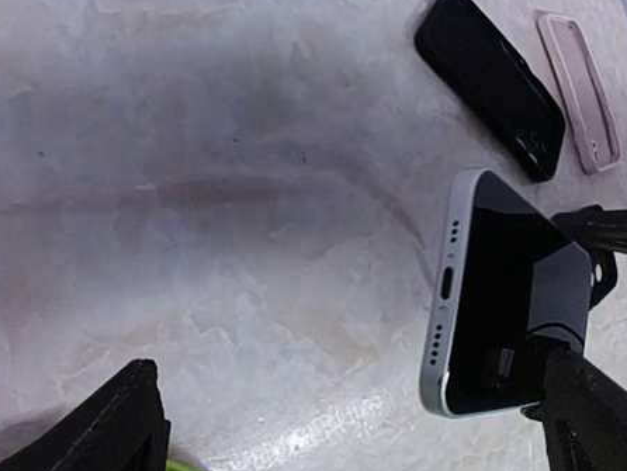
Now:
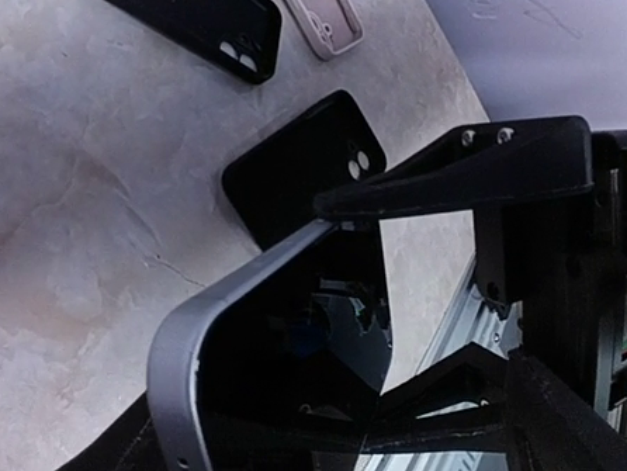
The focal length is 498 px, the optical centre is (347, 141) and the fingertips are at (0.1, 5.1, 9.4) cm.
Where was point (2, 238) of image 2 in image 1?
[314, 253]
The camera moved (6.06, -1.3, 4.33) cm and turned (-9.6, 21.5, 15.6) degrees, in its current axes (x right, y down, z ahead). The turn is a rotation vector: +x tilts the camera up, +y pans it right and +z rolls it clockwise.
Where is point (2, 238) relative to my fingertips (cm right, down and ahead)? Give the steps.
Match in image 1: (314, 253)
Lens distortion: too large to triangulate
Estimated depth ~ 18.1 cm
Right of the camera ~ -15.3 cm
Down from the camera ~ 4.3 cm
From the fingertips = (right, down, depth) - fingertips = (-15.3, 4.3, 18.1) - (0.1, 5.1, 9.4) = (-15.4, -0.8, 8.7) cm
Between the fingers? no
